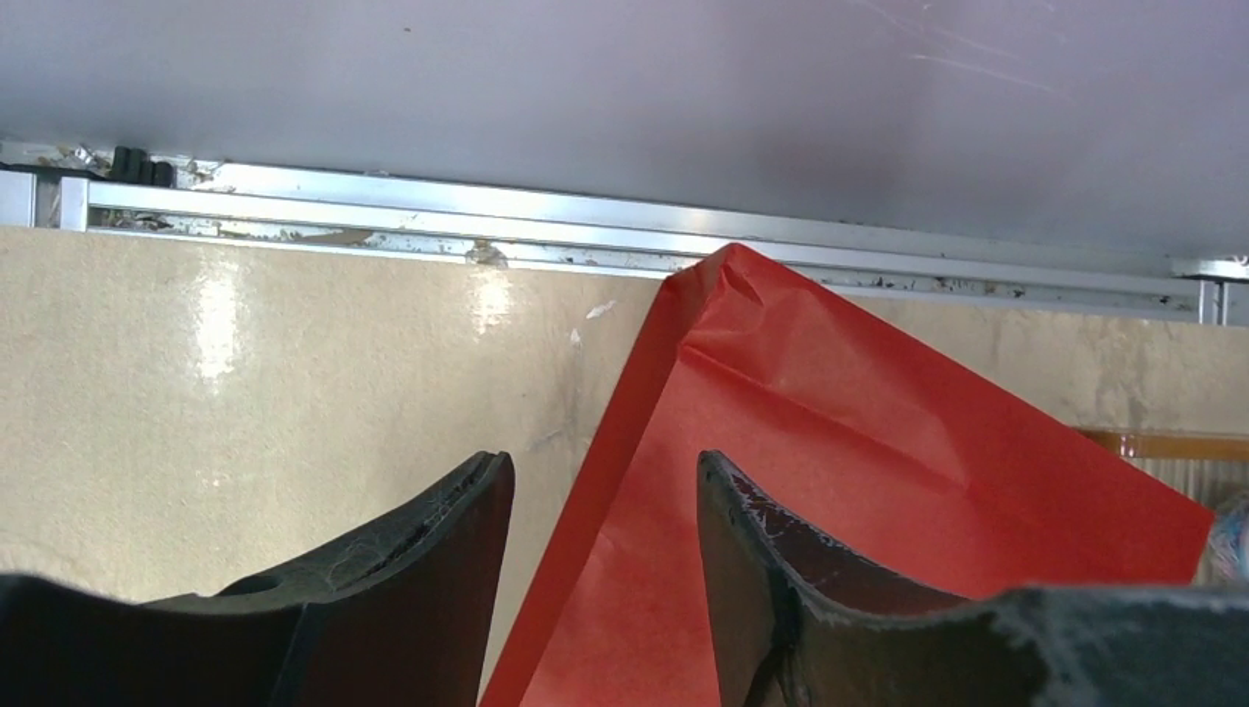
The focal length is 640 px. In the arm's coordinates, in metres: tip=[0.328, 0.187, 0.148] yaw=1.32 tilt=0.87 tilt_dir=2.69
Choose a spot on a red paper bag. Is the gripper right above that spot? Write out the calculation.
Red paper bag: pixel (882, 441)
Spot straight below the gripper: (543, 414)
Gap right in the picture ≈ 0.107 m
Gap up in the picture ≈ -0.003 m
Picture right, in the arm's axes = (cos(yaw), sin(yaw)) = (cos(1.32), sin(1.32)) = (0.248, 0.969)
Picture up, in the arm's axes = (-sin(yaw), cos(yaw)) = (-0.969, 0.248)
Move = gap right × picture right + gap up × picture up = 0.107 × (0.248, 0.969) + (-0.003) × (-0.969, 0.248) = (0.029, 0.103) m
Target = tip + move = (0.328, 0.187) + (0.029, 0.103) = (0.357, 0.290) m
Length of the move = √(0.029² + 0.103²) = 0.107 m
Lined up (within 0.02 m)? 0.107 ≥ 0.02, so no
